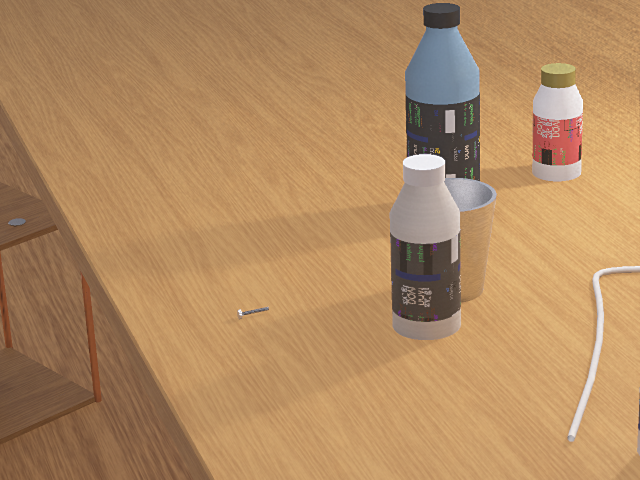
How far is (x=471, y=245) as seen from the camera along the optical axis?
1269 mm

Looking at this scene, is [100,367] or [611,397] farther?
[100,367]

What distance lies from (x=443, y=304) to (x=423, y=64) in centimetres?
24.5

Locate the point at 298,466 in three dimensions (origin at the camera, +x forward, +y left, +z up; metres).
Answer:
(1.087, 0.014, -0.145)

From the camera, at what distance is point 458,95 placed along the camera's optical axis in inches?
54.51

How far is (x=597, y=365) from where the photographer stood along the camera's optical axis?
1.19m

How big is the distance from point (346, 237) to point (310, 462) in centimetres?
35.5

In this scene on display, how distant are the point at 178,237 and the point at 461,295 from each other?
269mm

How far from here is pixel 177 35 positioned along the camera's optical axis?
6.414ft

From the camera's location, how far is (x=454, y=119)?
1392 mm

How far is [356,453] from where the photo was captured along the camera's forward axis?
1098 mm

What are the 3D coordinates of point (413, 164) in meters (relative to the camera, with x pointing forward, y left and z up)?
(1.205, -0.066, 0.054)

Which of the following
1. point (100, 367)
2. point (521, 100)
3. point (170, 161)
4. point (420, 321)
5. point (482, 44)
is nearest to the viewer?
point (420, 321)

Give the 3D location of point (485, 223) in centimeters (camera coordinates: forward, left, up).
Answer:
(126.8, -12.4, 1.2)

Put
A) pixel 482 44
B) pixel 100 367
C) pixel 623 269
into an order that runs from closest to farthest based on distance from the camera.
1. pixel 623 269
2. pixel 482 44
3. pixel 100 367

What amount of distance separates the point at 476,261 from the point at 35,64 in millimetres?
767

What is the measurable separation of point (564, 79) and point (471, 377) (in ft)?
1.27

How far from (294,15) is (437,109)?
65.4 centimetres

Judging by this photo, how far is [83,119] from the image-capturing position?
1.71m

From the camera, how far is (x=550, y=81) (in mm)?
1478

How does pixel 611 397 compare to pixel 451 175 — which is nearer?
pixel 611 397

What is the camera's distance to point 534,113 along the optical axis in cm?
149.7
